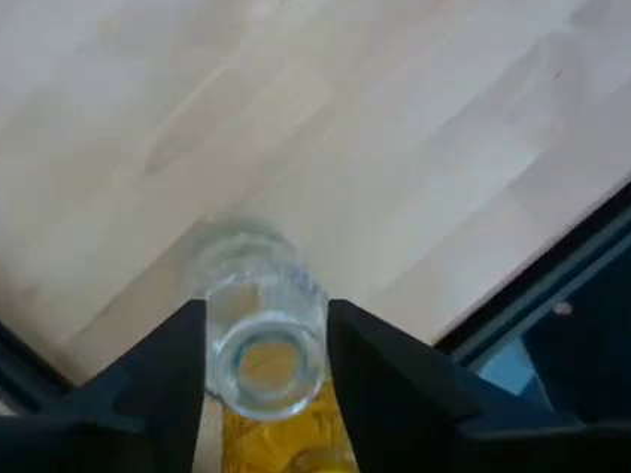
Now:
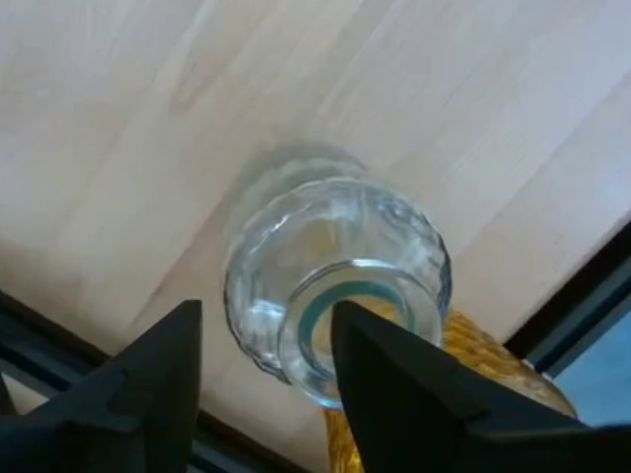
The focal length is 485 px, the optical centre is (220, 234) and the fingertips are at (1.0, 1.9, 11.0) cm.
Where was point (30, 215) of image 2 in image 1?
[6, 229]
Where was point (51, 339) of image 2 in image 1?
out of view
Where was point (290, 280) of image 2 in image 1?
[229, 323]
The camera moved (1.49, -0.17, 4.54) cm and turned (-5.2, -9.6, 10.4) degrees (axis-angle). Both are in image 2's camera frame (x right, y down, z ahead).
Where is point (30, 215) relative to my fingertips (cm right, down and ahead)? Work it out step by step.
Same point in image 1: (6, 229)
Lens distortion: small
With the camera's turn undone = (6, 229) rotated by (5.2, 9.6, -10.4) degrees = (95, 216)
Shift in x = 95 - 30 = 65 px
Pixels from centre = 95 - 220 = -125 px
Depth = (focal length * move right - pixels from centre * move ahead) / shift = (485 * 1.49 - (-125) * 4.54) / 65 = (722.65 - (-567.5)) / 65 = 1290.15 / 65 = 19.8 cm
Right of the camera = (x - centre x) * depth / focal length = (30 - 220) * 19.8 / 485 = -7.8 cm
Down from the camera = (y - centre y) * depth / focal length = (215 - 234) * 19.8 / 485 = -0.8 cm
Offset = (right, down, depth) - fingertips = (-7.8, -0.8, 19.8) - (1.0, 1.9, 11.0) = (-8.8, -2.7, 8.8) cm
Between the fingers? no
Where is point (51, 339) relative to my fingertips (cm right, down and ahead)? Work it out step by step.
Same point in image 1: out of view, so can't triangulate
Depth by eye: about 20.7 cm
Right of the camera = (x - centre x) * depth / focal length = (51 - 220) * 20.7 / 485 = -7.2 cm
Down from the camera = (y - centre y) * depth / focal length = (339 - 234) * 20.7 / 485 = 4.5 cm
Offset = (right, down, depth) - fingertips = (-7.2, 4.5, 20.7) - (1.0, 1.9, 11.0) = (-8.2, 2.6, 9.7) cm
Between the fingers? no
